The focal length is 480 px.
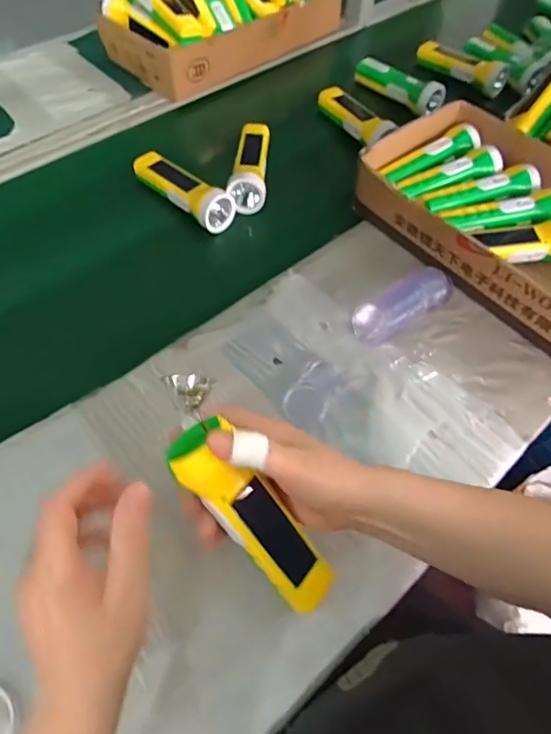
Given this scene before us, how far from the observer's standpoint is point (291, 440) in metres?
0.34

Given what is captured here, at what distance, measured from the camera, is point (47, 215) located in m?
0.68

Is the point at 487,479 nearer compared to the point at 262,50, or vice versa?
the point at 487,479

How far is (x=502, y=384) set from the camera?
53.0 centimetres

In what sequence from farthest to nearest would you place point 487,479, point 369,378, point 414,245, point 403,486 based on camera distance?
1. point 414,245
2. point 369,378
3. point 487,479
4. point 403,486

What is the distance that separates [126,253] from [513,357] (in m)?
0.54

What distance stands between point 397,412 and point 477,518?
0.17 metres

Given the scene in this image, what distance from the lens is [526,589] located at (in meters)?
0.35

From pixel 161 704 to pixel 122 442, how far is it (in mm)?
221

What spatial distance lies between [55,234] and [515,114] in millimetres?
669

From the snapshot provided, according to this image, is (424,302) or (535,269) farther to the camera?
(535,269)

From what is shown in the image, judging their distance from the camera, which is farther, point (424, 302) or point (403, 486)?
point (424, 302)

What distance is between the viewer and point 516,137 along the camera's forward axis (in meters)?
0.66

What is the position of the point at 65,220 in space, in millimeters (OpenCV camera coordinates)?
(-301, -210, 688)

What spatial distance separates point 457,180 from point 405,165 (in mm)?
73

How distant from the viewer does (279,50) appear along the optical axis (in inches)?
34.15

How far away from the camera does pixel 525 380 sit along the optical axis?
0.53 metres

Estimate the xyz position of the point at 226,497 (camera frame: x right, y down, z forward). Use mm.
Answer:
(-33, 88, 323)

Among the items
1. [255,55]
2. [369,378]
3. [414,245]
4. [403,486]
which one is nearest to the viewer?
[403,486]

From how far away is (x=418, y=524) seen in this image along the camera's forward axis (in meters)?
0.34

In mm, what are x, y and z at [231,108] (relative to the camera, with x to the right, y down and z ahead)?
(-83, -483, 898)

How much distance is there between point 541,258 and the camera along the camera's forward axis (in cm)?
59.1

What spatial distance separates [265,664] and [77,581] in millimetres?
185
